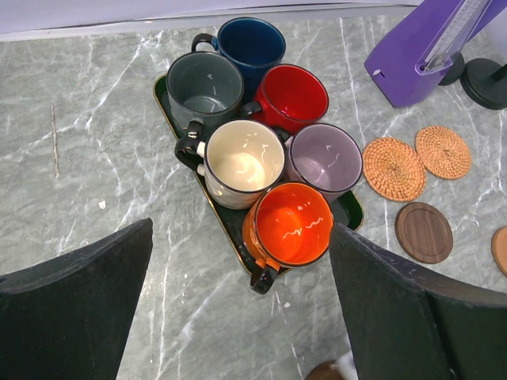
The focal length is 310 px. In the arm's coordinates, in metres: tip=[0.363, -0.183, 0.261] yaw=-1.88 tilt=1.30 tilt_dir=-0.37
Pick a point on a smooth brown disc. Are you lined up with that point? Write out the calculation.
Smooth brown disc: pixel (423, 229)
Spot straight below the gripper: (207, 286)
Gap right in the image ≈ 0.302 m
Gap up in the image ≈ 0.087 m
Image right, in the arm's axes = (cos(yaw), sin(yaw)) = (cos(-1.88), sin(-1.88)) = (-0.304, -0.953)
Image up, in the arm's axes = (-sin(yaw), cos(yaw)) = (0.953, -0.304)
Move = gap right × image right + gap up × image up = 0.302 × (-0.304, -0.953) + 0.087 × (0.953, -0.304) = (-0.009, -0.314) m
New position = tip + move = (0.363, -0.183) + (-0.009, -0.314) = (0.354, -0.497) m
Distance to move = √((-0.009)² + (-0.314)²) = 0.314 m
Lined up (within 0.02 m)? 0.314 ≥ 0.02, so no
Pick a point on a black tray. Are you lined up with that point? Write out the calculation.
Black tray: pixel (347, 209)
Spot straight below the gripper: (207, 286)
Gap right in the image ≈ 0.186 m
Gap up in the image ≈ 0.109 m
Image right, in the arm's axes = (cos(yaw), sin(yaw)) = (cos(-1.88), sin(-1.88)) = (-0.304, -0.953)
Image up, in the arm's axes = (-sin(yaw), cos(yaw)) = (0.953, -0.304)
Move = gap right × image right + gap up × image up = 0.186 × (-0.304, -0.953) + 0.109 × (0.953, -0.304) = (0.047, -0.210) m
New position = tip + move = (0.363, -0.183) + (0.047, -0.210) = (0.410, -0.393) m
Distance to move = √(0.047² + (-0.210)²) = 0.215 m
Lined up (within 0.02 m)? 0.215 ≥ 0.02, so no
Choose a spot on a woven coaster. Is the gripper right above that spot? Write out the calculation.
Woven coaster: pixel (394, 173)
Spot straight below the gripper: (207, 286)
Gap right in the image ≈ 0.270 m
Gap up in the image ≈ 0.171 m
Image right, in the arm's axes = (cos(yaw), sin(yaw)) = (cos(-1.88), sin(-1.88)) = (-0.304, -0.953)
Image up, in the arm's axes = (-sin(yaw), cos(yaw)) = (0.953, -0.304)
Move = gap right × image right + gap up × image up = 0.270 × (-0.304, -0.953) + 0.171 × (0.953, -0.304) = (0.081, -0.309) m
New position = tip + move = (0.363, -0.183) + (0.081, -0.309) = (0.444, -0.492) m
Distance to move = √(0.081² + (-0.309)²) = 0.319 m
Lined up (within 0.02 m)? 0.319 ≥ 0.02, so no
